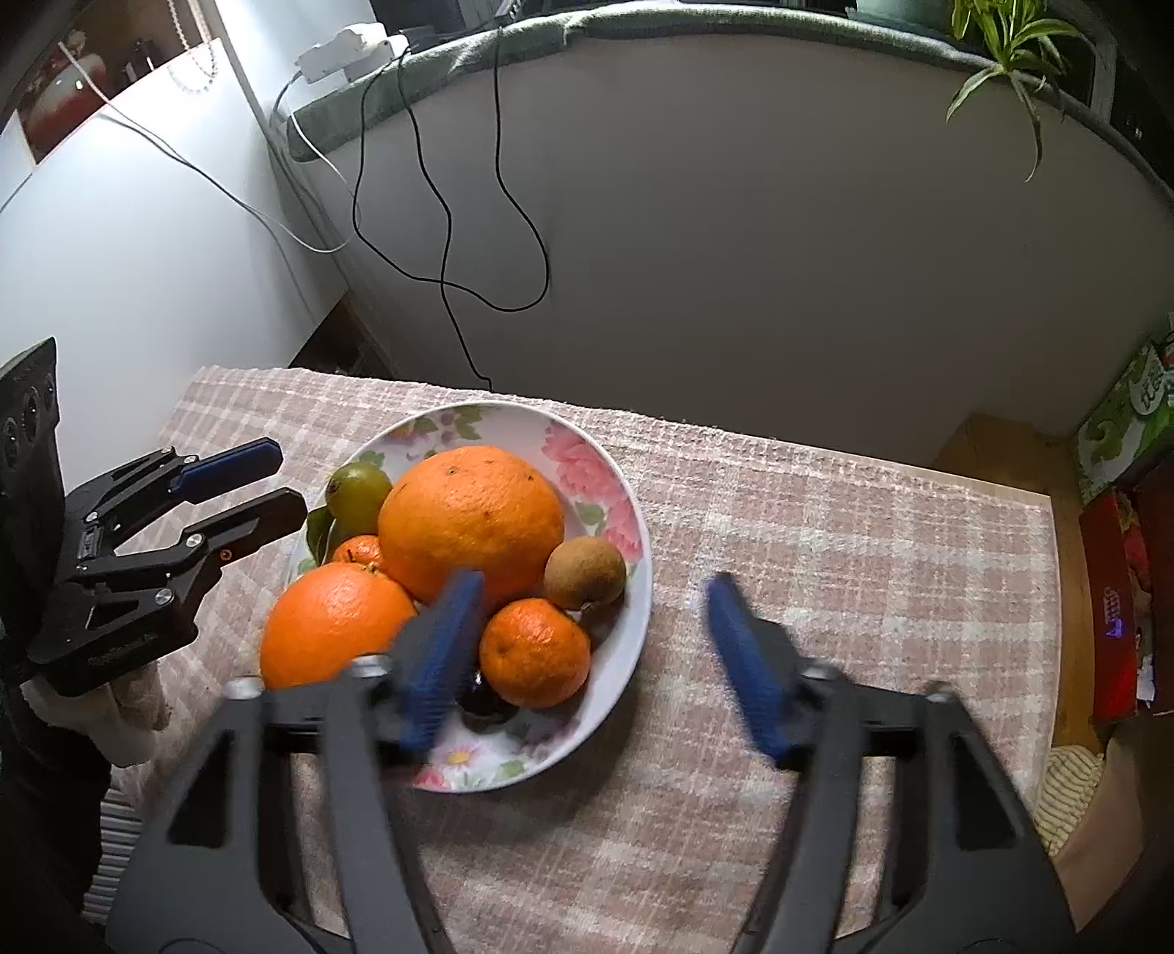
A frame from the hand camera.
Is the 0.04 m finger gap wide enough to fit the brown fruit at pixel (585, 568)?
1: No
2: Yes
2

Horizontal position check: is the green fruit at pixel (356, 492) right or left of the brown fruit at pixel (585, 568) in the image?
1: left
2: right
1

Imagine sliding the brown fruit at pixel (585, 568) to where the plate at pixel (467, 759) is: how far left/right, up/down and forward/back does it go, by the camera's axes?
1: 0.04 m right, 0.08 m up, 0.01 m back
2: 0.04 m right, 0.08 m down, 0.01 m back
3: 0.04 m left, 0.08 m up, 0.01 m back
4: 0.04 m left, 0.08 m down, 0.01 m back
4

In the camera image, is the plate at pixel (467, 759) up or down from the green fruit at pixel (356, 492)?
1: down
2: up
1

